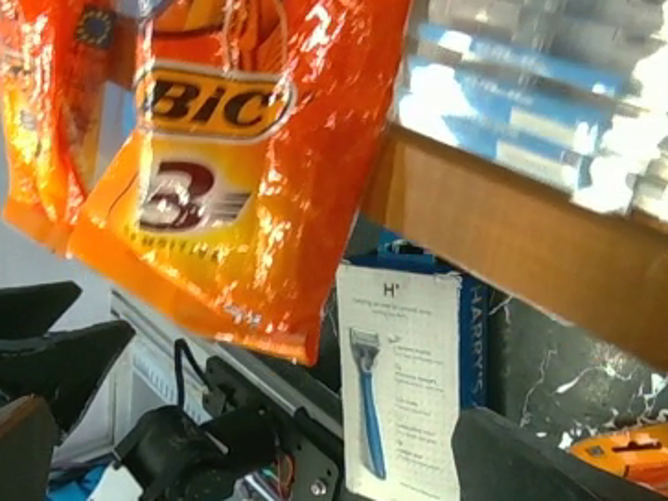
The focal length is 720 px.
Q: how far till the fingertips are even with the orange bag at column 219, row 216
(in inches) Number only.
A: 1.5
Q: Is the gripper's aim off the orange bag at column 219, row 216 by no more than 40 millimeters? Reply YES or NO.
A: YES.
